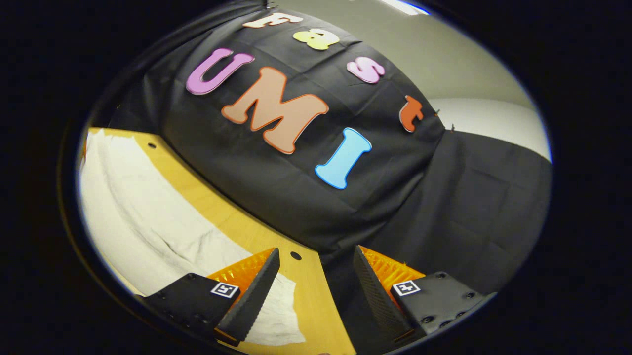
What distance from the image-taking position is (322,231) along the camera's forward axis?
726mm

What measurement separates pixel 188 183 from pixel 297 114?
1.801 ft

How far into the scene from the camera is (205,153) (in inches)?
21.14

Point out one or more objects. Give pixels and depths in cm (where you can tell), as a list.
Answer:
- trousers [148, 212]
- table [247, 227]: 54.3 cm
- black cloth wall [306, 197]: 65.9 cm

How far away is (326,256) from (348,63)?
118.2 cm

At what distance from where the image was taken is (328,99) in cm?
60.5

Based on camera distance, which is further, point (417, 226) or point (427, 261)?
point (417, 226)

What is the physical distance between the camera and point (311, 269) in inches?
21.18

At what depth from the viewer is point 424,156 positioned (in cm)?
86.0

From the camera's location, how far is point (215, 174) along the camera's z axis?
57.7 cm

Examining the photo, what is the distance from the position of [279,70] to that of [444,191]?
111.1cm

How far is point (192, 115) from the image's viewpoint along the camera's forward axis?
17.98 inches

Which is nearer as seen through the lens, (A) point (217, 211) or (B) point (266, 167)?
(A) point (217, 211)

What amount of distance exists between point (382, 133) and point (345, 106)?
0.839ft

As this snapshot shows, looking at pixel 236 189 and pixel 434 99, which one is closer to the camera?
pixel 236 189

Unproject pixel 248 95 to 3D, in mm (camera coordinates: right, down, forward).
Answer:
(-270, -384, 498)

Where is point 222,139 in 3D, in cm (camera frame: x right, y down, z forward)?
(-38.0, -19.0, 53.4)

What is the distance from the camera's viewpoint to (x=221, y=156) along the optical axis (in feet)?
1.82
